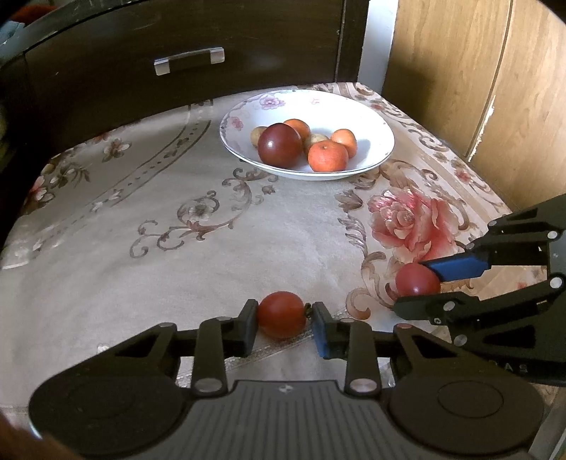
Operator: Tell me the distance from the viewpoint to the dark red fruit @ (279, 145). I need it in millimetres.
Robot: Approx. 204 millimetres.
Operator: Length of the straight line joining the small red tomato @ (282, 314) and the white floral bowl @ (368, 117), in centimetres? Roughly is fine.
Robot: Approx. 24 centimetres.
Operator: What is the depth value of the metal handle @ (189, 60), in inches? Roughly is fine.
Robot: Approx. 9 inches.
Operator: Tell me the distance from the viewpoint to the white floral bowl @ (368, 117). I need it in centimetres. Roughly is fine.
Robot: Approx. 26 centimetres.
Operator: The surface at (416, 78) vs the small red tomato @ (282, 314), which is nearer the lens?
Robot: The small red tomato @ (282, 314).
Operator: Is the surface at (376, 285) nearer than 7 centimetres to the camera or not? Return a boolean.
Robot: False
